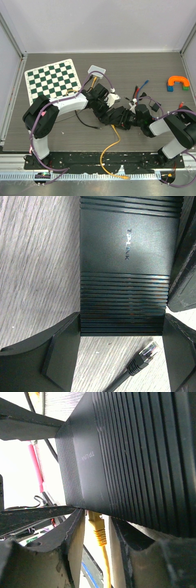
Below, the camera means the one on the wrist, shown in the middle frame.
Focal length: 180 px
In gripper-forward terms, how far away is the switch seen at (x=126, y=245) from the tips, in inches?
About 0.7 in along the axis.

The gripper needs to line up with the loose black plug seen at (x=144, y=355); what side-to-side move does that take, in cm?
2.4 cm right.

